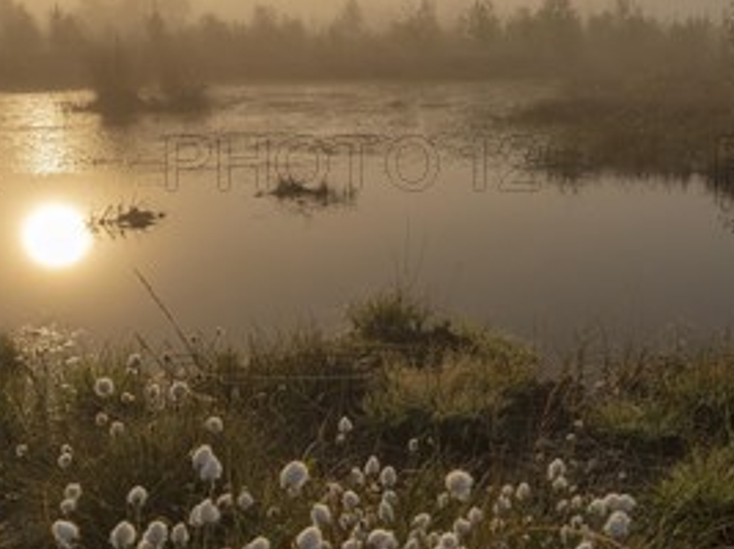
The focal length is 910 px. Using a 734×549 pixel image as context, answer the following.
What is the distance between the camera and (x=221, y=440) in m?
6.75

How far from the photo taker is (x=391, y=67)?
72.6m

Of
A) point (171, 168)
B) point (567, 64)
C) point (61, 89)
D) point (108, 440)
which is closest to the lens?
point (108, 440)

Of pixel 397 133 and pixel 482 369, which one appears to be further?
pixel 397 133

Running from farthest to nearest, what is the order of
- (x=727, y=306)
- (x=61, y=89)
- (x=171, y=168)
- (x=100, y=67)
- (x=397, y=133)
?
(x=61, y=89), (x=100, y=67), (x=397, y=133), (x=171, y=168), (x=727, y=306)

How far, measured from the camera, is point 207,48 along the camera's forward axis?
3037 inches

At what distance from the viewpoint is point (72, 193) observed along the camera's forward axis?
23.0 metres

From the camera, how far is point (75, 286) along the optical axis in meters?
15.1

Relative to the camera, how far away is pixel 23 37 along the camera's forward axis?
7143 centimetres

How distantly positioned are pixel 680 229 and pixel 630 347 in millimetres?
8771

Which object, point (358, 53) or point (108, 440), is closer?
point (108, 440)

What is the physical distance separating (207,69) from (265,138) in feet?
124

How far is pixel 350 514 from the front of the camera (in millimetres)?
4450

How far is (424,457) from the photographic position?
8164mm

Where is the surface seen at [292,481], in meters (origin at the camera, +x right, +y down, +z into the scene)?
(-0.31, 0.88, 3.96)

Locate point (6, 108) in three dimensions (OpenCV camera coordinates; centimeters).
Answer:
(-1692, -791, 4424)

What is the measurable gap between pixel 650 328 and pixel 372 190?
38.0ft

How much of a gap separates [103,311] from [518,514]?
9.81 metres

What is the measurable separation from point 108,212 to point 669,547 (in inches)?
673

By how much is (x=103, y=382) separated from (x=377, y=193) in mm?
16609

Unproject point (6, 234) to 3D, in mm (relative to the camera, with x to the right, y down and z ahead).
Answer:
(-7274, -835, 19129)

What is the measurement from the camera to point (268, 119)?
40.1 meters
